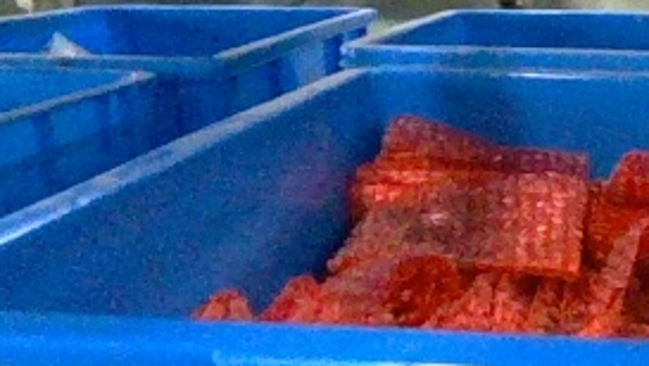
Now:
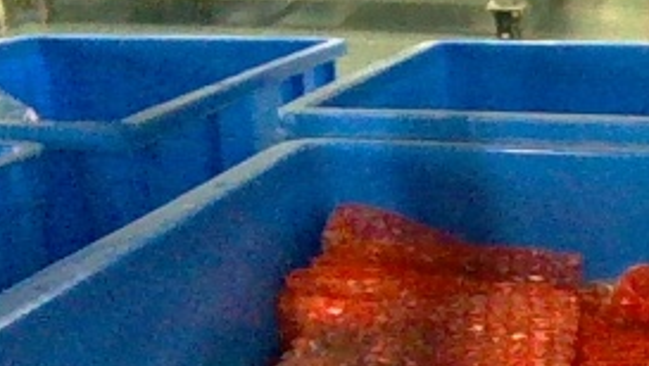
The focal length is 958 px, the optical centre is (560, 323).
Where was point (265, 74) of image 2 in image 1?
[314, 32]
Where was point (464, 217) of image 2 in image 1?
[493, 129]
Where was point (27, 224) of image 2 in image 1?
[138, 135]
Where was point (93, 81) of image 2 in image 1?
[152, 46]
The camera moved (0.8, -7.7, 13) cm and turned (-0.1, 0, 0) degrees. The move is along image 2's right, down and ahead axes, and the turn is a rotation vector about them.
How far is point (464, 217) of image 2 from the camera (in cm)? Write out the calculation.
Match in image 1: (493, 129)
Lens distortion: small
With the camera's turn undone = (493, 129) rotated by (0.1, 0, 0) degrees = (493, 127)
Shift in y = 127 - 217 = -90 px
Pixels from centre = 127 - 323 = -196 px
Depth = (focal length · move down - pixels from centre · move ahead) / shift = (958 · (-7.7) - (-196) · 13) / (-90) = (-7376.6 - (-2548)) / (-90) = -4828.6 / (-90) = 53.7 cm
